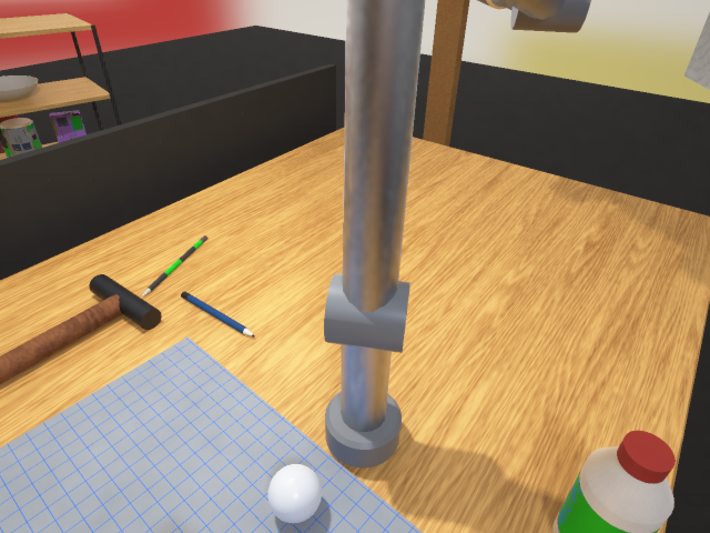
d(the bottle at x=621, y=489, the spot at pixel x=605, y=438): 16.3 cm
more distant: the bottle at x=621, y=489 or the hammer at x=81, y=325: the hammer
camera range to the pen at x=174, y=265: 66.0 cm
proximity winner the spot at pixel x=316, y=284 vs the ball at x=294, y=493: the ball at x=294, y=493
the spot at pixel x=371, y=416 distance from viewpoint: 40.6 cm
the spot at pixel x=605, y=438 depth (from camera): 45.9 cm
depth of the spot at pixel x=449, y=452: 44.3 cm
